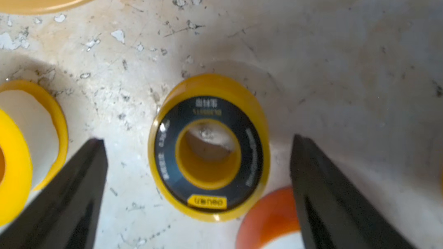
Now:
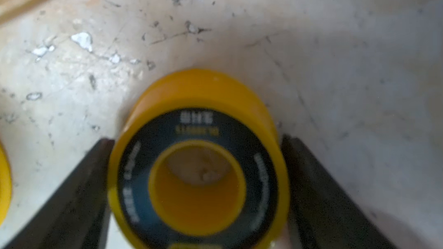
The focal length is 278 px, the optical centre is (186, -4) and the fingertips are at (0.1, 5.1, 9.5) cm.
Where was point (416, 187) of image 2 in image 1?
[360, 141]
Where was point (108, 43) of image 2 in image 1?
[135, 37]
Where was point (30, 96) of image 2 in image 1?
[83, 76]
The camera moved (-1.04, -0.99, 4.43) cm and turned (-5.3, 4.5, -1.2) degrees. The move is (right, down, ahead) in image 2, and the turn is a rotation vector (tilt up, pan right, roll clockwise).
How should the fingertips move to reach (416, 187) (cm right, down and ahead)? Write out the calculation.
In image 1: (360, 141)
Lens distortion: small
With the camera's turn undone = (360, 141) rotated by (5.3, -4.5, 1.2) degrees = (322, 107)
Shift in x = 322 - 416 = -94 px
Pixels from centre = 322 - 186 = 136 px
Depth = (focal length * move right - pixels from centre * move ahead) / shift = (278 * (-1.04) - 136 * 4.43) / (-94) = (-289.12 - 602.48) / (-94) = -891.6 / (-94) = 9.5 cm
Right of the camera ≈ 7.9 cm
Down from the camera ≈ 6.1 cm
Offset = (right, down, depth) - fingertips = (7.9, 6.1, 9.5) - (0.1, 5.1, 9.5) = (7.8, 1.0, 0.0) cm
Is that point where the fingertips would close? no
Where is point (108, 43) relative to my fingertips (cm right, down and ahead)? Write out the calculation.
In image 1: (135, 37)
Lens distortion: small
With the camera's turn undone = (135, 37) rotated by (5.3, -4.5, 1.2) degrees = (112, 10)
Shift in y = 10 - 43 = -33 px
Pixels from centre = 10 - (-4) = 14 px
Depth = (focal length * move down - pixels from centre * move ahead) / shift = (278 * (-0.99) - 14 * 4.43) / (-33) = (-275.22 - 62.02) / (-33) = -337.24 / (-33) = 10.2 cm
Right of the camera = (x - centre x) * depth / focal length = (108 - 186) * 10.2 / 278 = -2.9 cm
Down from the camera = (y - centre y) * depth / focal length = (43 - (-4)) * 10.2 / 278 = 1.7 cm
Offset = (right, down, depth) - fingertips = (-2.9, 1.7, 10.2) - (0.1, 5.1, 9.5) = (-3.0, -3.4, 0.7) cm
Is that point where the fingertips would close? no
